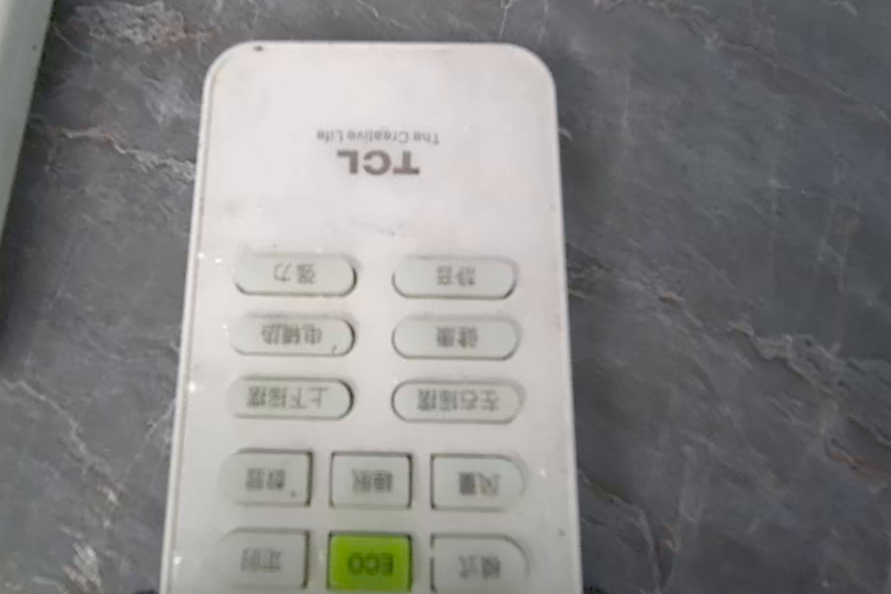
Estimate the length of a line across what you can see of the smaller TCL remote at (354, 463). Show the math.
True size ≈ 5.5 cm
Edges: (170, 463), (576, 463)
Size in the image = 576 - 170 = 406 px
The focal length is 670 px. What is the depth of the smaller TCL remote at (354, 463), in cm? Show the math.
Distance from the camera = focal length * true size / size in the image = 670 * 5.5 / 406 = 9.1 cm
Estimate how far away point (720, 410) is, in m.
0.11
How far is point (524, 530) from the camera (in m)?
0.09
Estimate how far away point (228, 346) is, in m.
0.10
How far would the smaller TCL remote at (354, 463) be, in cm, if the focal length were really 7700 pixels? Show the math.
Distance from the camera = focal length * true size / size in the image = 7700 * 5.5 / 406 = 104.3 cm
